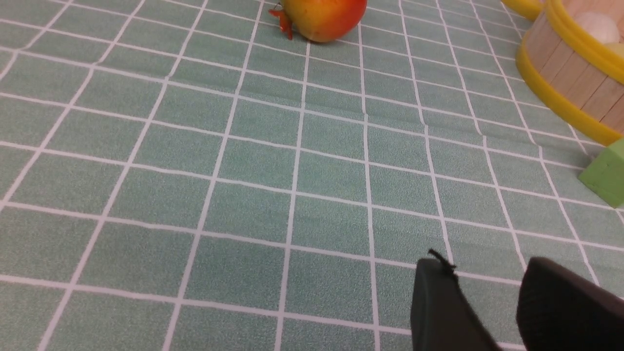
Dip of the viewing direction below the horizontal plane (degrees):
46
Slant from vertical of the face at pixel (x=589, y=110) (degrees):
2
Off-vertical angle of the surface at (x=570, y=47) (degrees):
2
